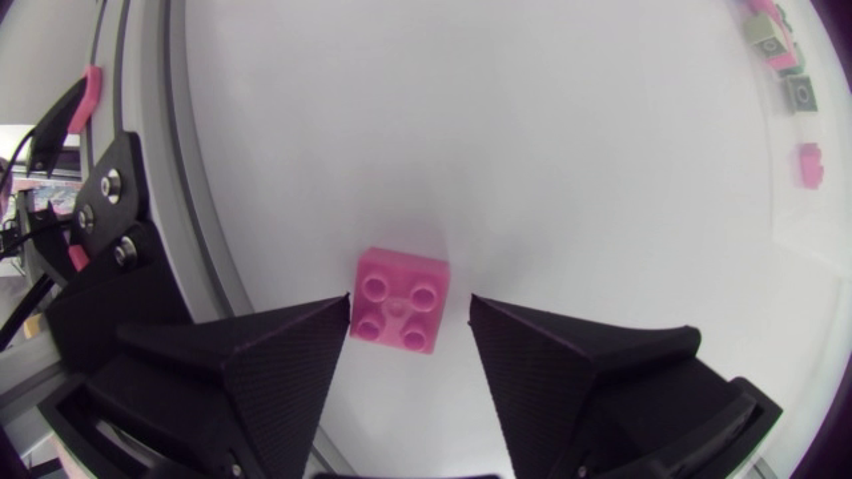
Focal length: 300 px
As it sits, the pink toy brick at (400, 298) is 2 cm tall.
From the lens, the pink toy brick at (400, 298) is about 10 cm away.
